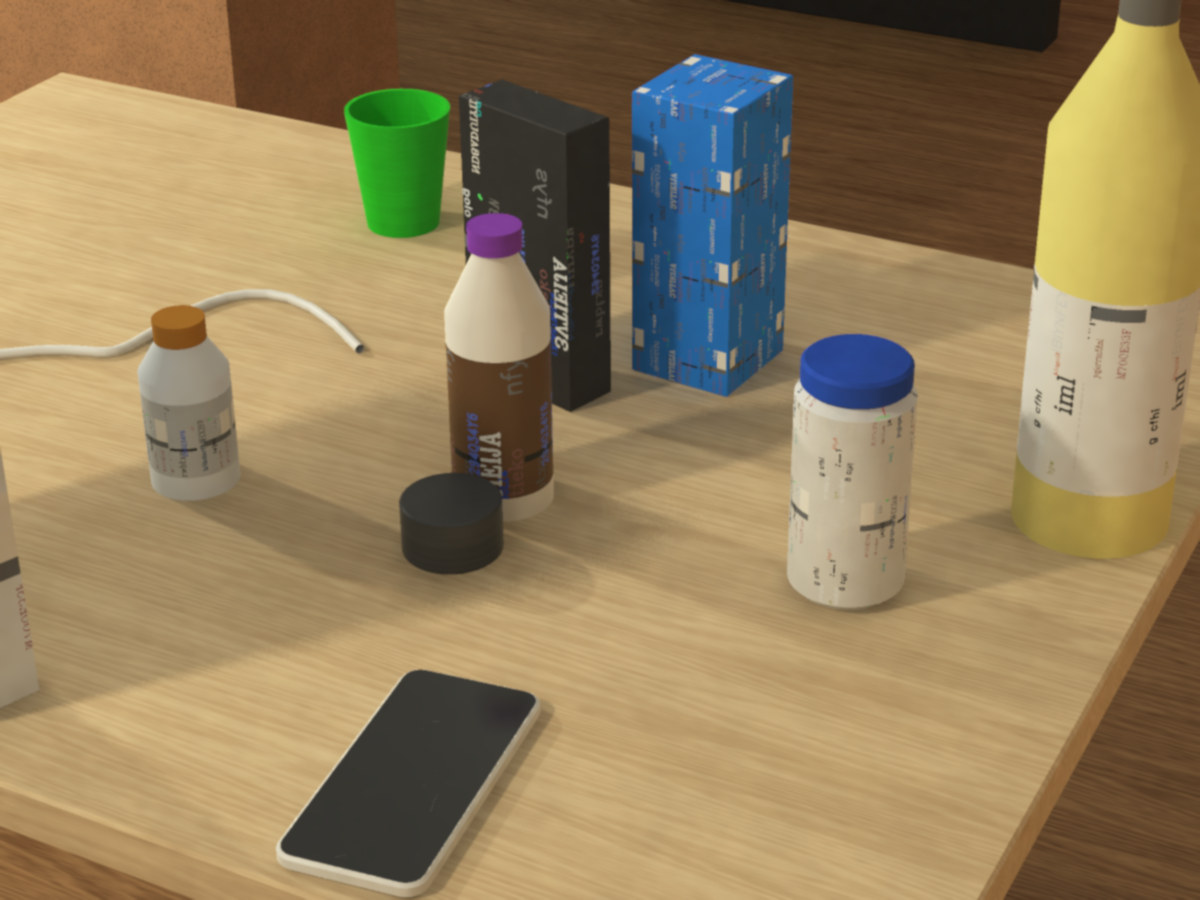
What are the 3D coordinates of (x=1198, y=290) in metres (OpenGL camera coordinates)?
(0.314, 0.084, -1.195)

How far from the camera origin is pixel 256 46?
85.09 inches

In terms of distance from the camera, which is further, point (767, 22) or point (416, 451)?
point (767, 22)

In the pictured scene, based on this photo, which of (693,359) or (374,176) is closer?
(693,359)

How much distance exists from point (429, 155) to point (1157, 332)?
59.3 centimetres

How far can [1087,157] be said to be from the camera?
1.148 meters

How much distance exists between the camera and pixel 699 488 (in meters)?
1.322

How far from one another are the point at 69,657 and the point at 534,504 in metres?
0.274

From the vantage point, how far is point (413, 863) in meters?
1.027

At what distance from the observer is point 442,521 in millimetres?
1232

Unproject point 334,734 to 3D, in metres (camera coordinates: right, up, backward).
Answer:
(-0.131, -0.140, -1.123)

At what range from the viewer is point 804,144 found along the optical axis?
367.2cm

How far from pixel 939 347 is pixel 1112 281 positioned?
304mm

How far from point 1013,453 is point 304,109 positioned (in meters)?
1.106

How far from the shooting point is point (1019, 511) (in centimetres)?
127.8

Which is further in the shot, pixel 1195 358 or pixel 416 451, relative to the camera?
pixel 1195 358

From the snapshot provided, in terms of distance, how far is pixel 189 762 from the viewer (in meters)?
1.105
